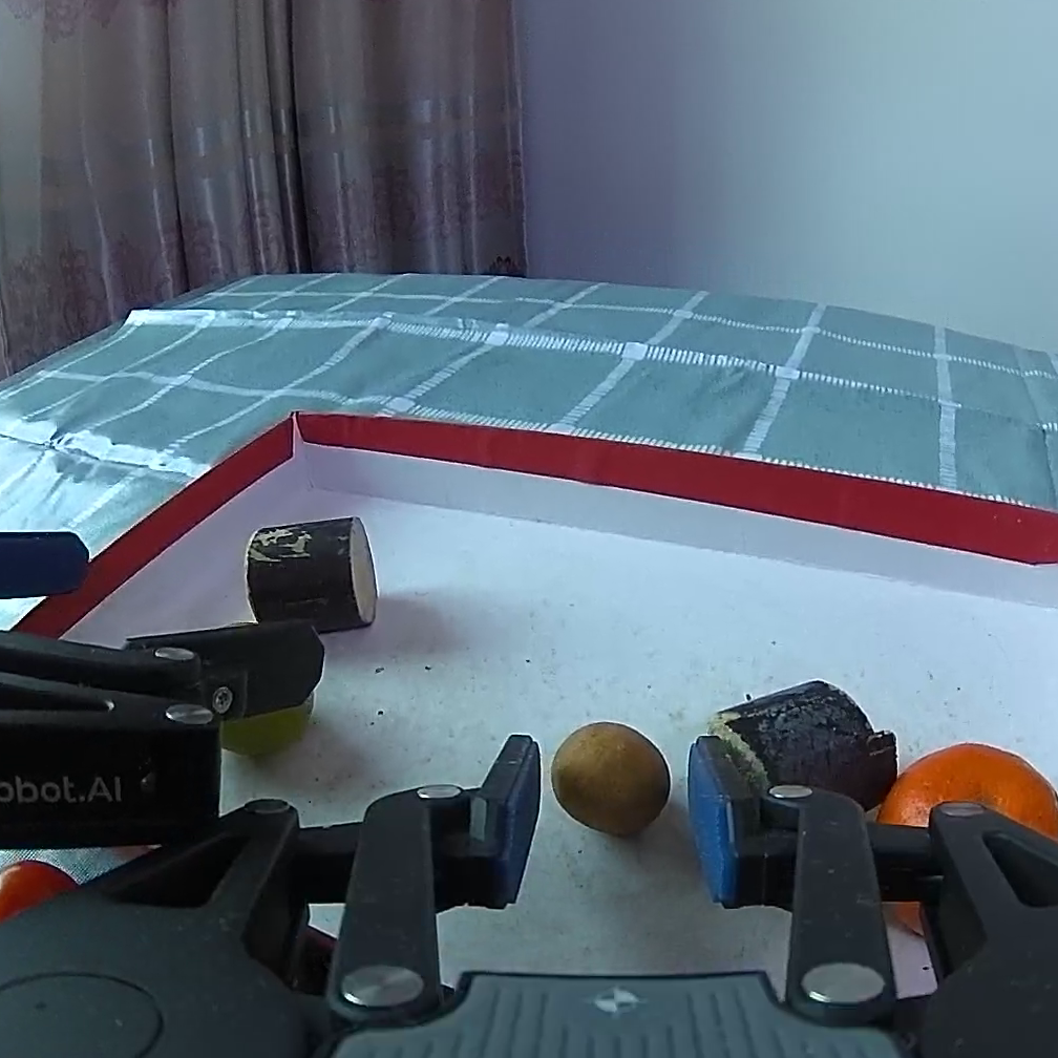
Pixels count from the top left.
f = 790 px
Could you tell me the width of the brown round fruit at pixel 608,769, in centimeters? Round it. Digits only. 3
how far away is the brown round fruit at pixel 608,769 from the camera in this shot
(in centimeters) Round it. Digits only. 17
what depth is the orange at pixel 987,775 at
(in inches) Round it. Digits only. 6
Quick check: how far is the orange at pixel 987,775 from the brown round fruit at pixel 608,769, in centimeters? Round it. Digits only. 8
